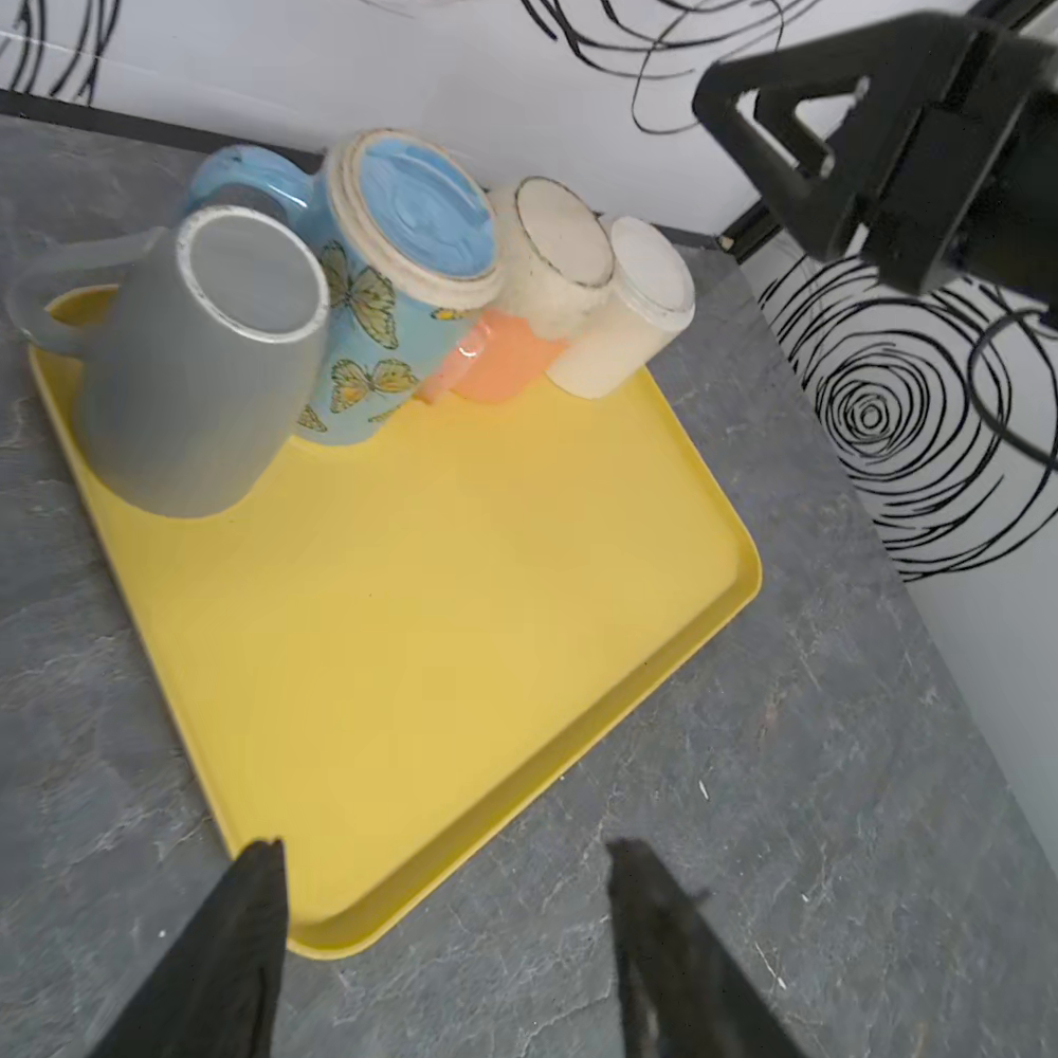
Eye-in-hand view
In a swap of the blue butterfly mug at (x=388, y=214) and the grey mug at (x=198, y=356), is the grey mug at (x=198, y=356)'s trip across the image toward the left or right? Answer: right
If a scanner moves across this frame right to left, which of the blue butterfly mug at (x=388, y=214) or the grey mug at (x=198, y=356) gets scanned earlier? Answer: the blue butterfly mug
